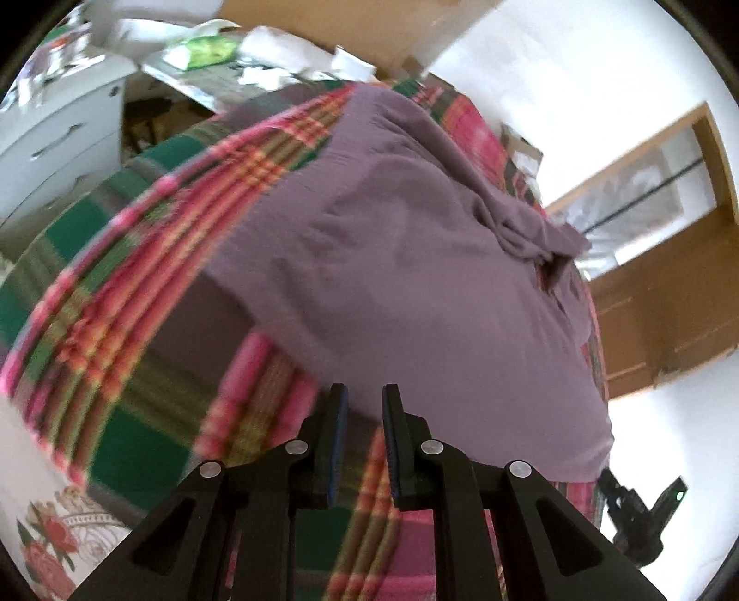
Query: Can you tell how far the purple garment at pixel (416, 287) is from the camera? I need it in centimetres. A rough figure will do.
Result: It's roughly 17 cm from the lens.
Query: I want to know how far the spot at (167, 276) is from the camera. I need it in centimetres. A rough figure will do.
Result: Approximately 10 cm.
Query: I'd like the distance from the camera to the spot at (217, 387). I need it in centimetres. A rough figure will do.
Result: Depth: 10 cm.
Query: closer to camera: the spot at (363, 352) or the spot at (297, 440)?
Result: The spot at (297, 440) is closer.
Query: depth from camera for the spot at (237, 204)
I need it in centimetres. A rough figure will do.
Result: Estimated at 13 cm.
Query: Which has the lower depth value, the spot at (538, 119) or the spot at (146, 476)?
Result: The spot at (146, 476) is closest.
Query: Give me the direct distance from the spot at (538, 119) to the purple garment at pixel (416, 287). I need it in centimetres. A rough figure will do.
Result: Somewhere around 145 cm.
